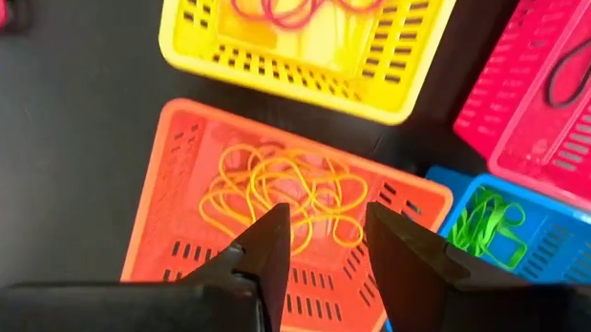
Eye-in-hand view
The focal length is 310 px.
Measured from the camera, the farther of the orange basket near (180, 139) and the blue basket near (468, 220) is the blue basket.
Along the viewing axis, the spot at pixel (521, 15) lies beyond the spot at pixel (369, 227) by 8.5 centimetres.
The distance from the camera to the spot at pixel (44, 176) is 18.4 centimetres.
